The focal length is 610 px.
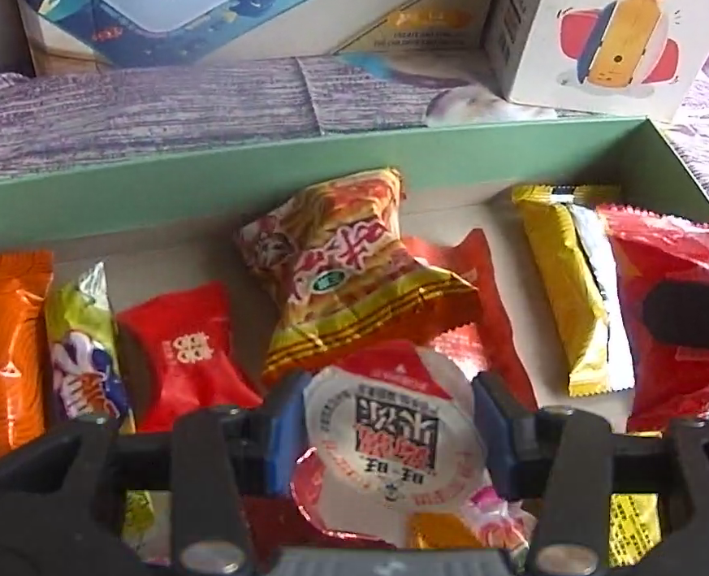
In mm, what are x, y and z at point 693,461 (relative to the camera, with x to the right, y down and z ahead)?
(50, 27, 77)

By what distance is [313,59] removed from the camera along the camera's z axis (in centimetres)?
38.2

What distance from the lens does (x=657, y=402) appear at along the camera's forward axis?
6.70 inches

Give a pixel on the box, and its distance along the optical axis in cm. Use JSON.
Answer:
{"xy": [252, 166], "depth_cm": 25.1}

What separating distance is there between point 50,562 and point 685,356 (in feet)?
0.550

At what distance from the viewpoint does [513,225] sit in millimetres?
303

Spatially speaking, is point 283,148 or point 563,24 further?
point 563,24

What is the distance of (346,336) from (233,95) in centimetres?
19.5

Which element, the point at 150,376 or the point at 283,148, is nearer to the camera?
the point at 150,376

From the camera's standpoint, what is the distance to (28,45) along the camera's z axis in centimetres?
32.9

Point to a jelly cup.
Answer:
[386,431]

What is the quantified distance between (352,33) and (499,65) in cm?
10.3

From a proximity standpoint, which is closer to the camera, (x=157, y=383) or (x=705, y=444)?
(x=705, y=444)

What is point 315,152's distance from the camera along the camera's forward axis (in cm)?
25.4

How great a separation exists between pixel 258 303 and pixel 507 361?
10.9 centimetres

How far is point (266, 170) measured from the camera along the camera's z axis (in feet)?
0.837

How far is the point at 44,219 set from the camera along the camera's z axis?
0.242 metres

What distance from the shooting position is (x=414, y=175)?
0.282 meters

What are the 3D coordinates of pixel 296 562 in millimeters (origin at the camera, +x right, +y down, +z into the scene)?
(-7, 31, 62)
